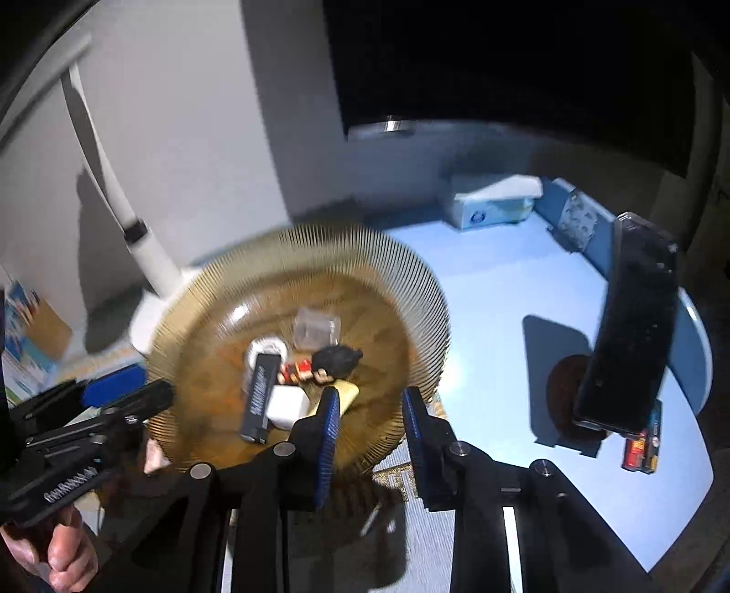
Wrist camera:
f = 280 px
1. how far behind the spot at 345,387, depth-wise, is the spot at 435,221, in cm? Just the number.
17.7
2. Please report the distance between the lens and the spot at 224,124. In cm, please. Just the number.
26.4
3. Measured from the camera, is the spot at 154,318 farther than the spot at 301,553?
yes
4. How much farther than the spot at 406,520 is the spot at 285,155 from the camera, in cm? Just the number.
15.6
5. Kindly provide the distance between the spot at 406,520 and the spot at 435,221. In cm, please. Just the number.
39.4
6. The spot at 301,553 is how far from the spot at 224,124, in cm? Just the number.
47.0
